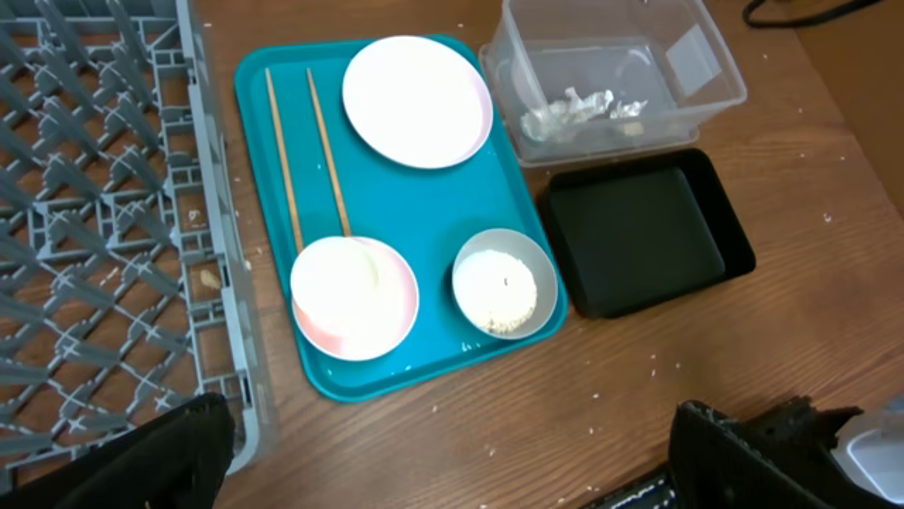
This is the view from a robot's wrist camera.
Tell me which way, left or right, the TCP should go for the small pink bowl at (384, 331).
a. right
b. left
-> b
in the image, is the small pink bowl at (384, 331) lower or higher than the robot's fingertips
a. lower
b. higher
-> b
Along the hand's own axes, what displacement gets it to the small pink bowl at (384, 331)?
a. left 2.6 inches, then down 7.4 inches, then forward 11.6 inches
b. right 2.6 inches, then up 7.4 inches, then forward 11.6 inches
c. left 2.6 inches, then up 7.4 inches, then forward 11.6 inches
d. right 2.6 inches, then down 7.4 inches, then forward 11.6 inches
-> a
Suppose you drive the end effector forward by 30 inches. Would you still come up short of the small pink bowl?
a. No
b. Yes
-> a
